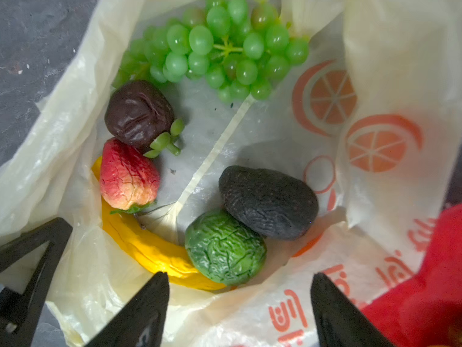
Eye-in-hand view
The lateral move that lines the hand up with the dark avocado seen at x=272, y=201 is 26 mm to the right.
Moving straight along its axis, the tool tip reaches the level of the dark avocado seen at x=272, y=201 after 63 mm.
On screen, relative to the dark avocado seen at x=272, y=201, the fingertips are lower.
